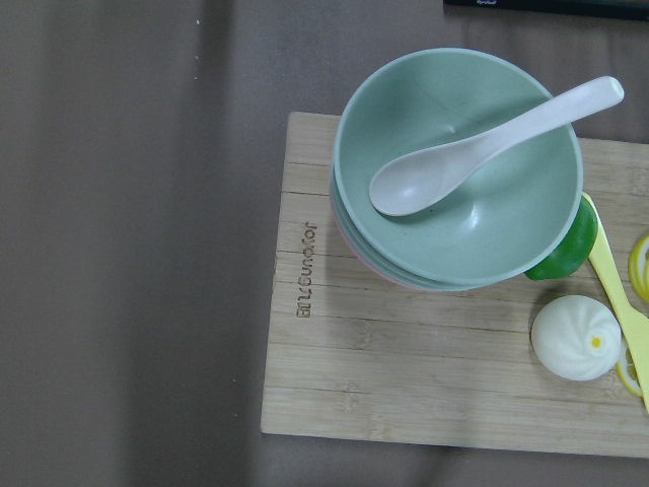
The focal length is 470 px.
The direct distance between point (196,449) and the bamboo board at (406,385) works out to 160 millimetres.
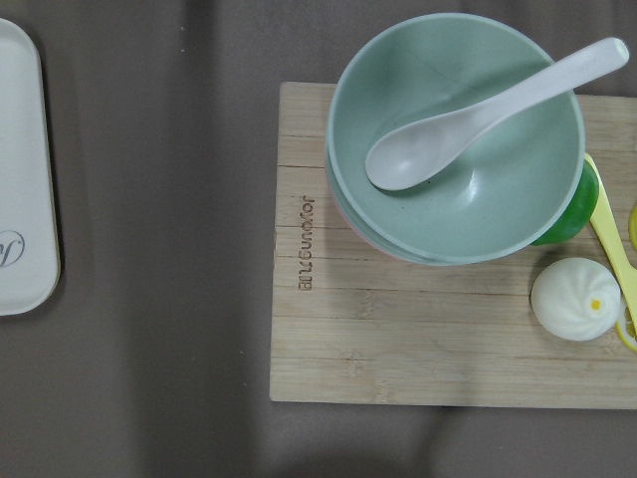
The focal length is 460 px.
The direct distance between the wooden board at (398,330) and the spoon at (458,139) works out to 150 millimetres.
